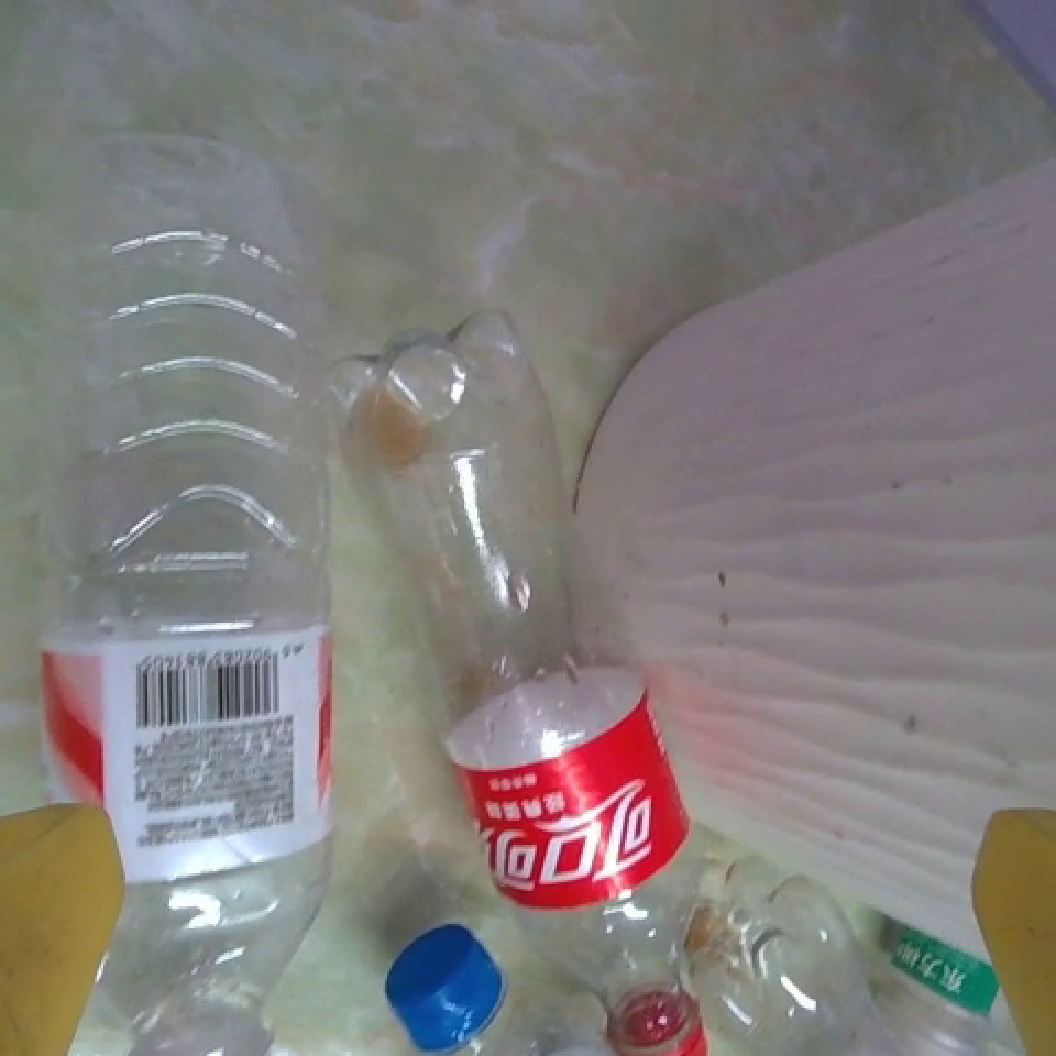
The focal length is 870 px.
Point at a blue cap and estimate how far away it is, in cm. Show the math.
Location: (441, 982)
Edge pixels: (398, 1016), (490, 959)
Size in the image = sqrt((490 - 398)^2 + (1016 - 959)^2) = 108 px
Physical size: about 2.8 cm
Distance from the camera = focal length * physical size / size in the image = 870 * 2.8 / 108 = 22.6 cm
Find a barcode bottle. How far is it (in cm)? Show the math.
Location: (185, 553)
Edge pixels: (47, 596), (326, 596)
Size in the image = 326 - 47 = 279 px
Physical size: about 5.8 cm
Distance from the camera = focal length * physical size / size in the image = 870 * 5.8 / 279 = 18.1 cm
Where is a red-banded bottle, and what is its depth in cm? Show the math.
Location: (493, 619)
Edge pixels: (445, 732), (634, 666)
Size in the image = sqrt((634 - 445)^2 + (732 - 666)^2) = 200 px
Physical size: about 6.4 cm
Distance from the camera = focal length * physical size / size in the image = 870 * 6.4 / 200 = 27.8 cm
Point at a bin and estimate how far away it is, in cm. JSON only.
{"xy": [909, 553], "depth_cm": 18.0}
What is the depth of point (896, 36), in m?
0.412
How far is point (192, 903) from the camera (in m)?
0.178
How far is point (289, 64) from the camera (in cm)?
25.2
